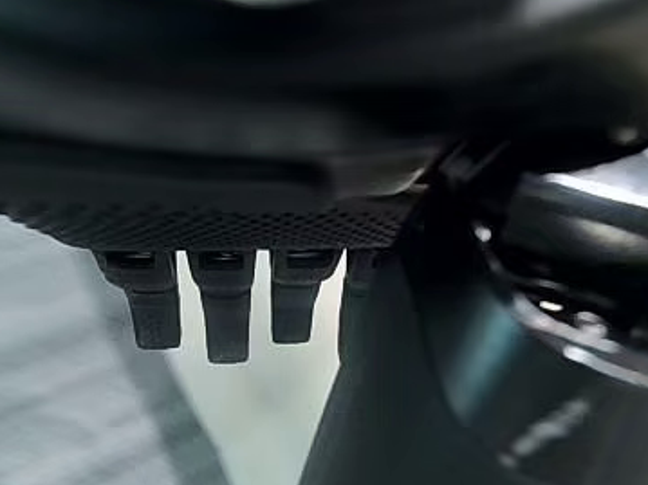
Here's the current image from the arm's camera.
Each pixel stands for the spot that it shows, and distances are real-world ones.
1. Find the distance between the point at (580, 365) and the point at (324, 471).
1.6 inches
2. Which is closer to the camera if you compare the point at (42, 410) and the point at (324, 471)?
The point at (324, 471)
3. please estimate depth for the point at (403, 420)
2.6 inches
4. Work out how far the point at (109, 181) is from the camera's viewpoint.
2.5 inches
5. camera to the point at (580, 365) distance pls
2.1 inches
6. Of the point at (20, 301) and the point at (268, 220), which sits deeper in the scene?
The point at (20, 301)
